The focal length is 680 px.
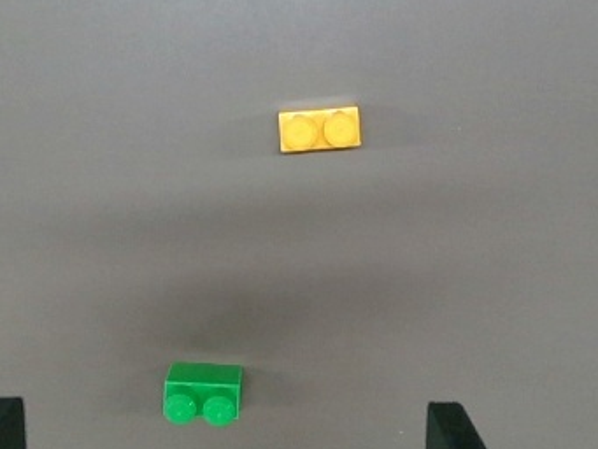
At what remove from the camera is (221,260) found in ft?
1.92

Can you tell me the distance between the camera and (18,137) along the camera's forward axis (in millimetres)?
553

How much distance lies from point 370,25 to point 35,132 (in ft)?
0.95

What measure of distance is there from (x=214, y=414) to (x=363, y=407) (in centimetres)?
13.7

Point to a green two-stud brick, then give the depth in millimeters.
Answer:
(206, 393), 574 millimeters

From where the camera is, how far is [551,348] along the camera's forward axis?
0.62 metres

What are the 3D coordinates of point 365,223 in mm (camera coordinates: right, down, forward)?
(56, -2, 583)

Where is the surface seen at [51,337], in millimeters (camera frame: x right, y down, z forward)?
(-217, 98, 597)

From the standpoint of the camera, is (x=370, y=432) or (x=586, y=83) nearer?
(x=586, y=83)

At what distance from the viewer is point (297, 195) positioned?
1.887 feet

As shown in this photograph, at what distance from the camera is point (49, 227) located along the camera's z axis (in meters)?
0.57

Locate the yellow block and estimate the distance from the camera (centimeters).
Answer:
(320,130), 52.5 centimeters

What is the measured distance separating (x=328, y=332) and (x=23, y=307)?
0.27 meters

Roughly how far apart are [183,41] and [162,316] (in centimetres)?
23.6

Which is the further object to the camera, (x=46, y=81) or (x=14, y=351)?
(x=14, y=351)

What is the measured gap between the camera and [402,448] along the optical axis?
636 millimetres

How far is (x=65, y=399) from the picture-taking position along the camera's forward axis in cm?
61.1

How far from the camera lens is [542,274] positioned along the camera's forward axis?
1.972ft

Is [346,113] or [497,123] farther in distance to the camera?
[497,123]
